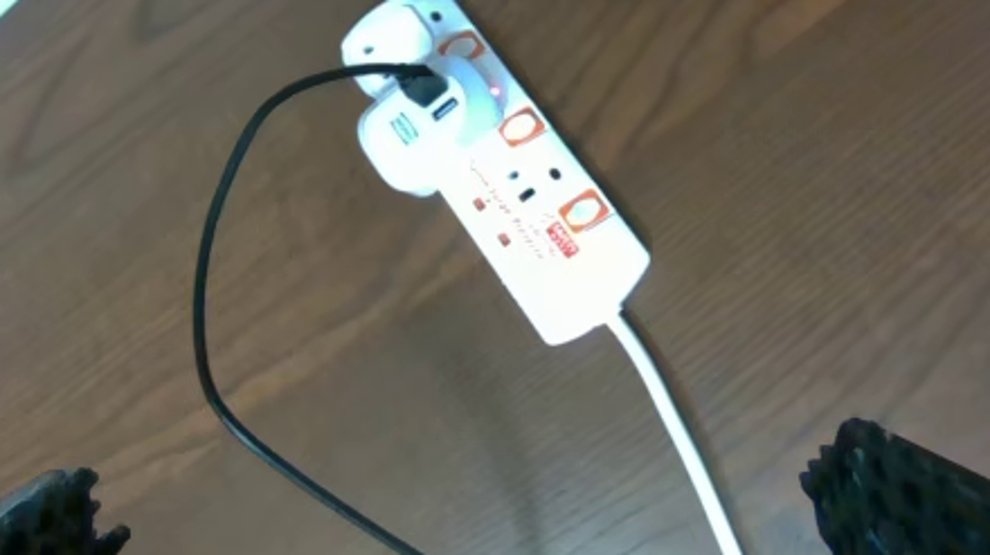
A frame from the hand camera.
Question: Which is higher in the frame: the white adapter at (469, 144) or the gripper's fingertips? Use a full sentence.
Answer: The white adapter at (469, 144) is higher in the frame.

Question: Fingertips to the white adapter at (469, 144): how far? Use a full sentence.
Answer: From the fingertips, the distance to the white adapter at (469, 144) comes to 272 millimetres.

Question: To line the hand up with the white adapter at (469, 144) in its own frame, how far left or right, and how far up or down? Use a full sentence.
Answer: To line the gripper up with the white adapter at (469, 144) in its own frame, it should move 17 millimetres to the right and 33 millimetres down.

